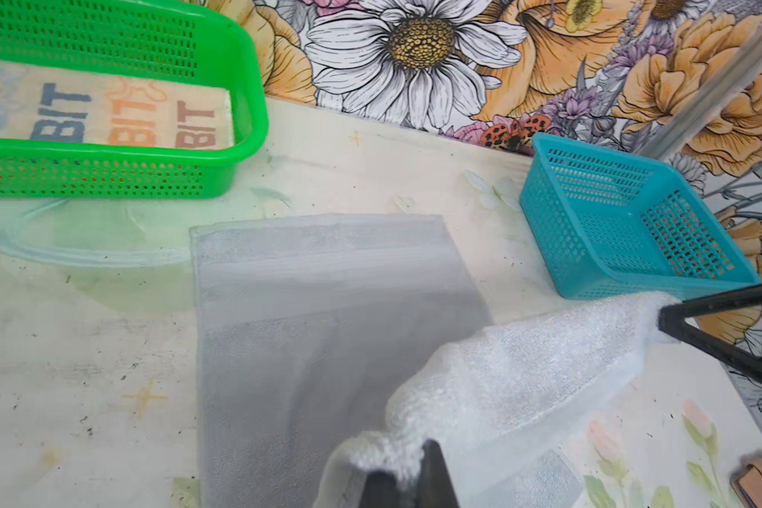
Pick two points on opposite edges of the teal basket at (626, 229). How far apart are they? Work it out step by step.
Actual size ≈ 36.3 cm
Edge pixels: (523, 208), (745, 258)
Size in pixels = √((745 - 523)² + (258 - 208)²) = 228 px
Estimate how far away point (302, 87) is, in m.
0.63
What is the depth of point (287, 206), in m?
0.49
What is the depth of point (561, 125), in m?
0.77
